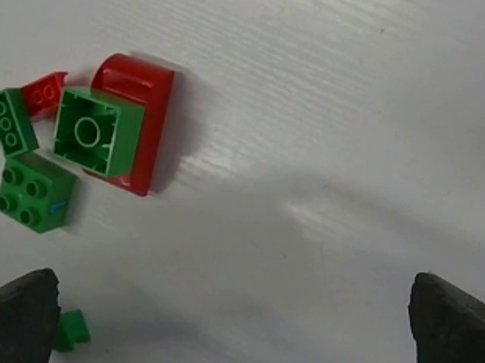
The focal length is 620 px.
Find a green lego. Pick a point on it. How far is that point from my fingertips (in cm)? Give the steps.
Where the fingertips would meet: pixel (230, 286), depth ≈ 14.9 cm
Green lego: pixel (96, 135), depth ≈ 27.5 cm
Forward = object depth − fingertip depth = 27.5 − 14.9 = 12.6 cm
Right of the fingertips ≈ -6.5 cm
Down from the fingertips ≈ -5.2 cm
Total distance = √(forward² + right² + down²) = √(12.6² + (-6.5)² + (-5.2)²) = 15.1 cm
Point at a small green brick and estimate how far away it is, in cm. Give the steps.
Location: (10, 115)
Edge pixels: (1, 91), (22, 151)
Apparent size = √((22 − 1)² + (151 − 91)²) = 64 px
Actual size ≈ 3.1 cm
Distance = focal length × actual size ÷ apparent size = 620 × 3.1 ÷ 64 = 30.0 cm
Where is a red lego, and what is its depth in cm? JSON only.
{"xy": [132, 79], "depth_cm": 27.8}
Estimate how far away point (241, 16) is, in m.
0.272
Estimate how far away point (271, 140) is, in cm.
27.8
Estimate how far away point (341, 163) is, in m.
0.268
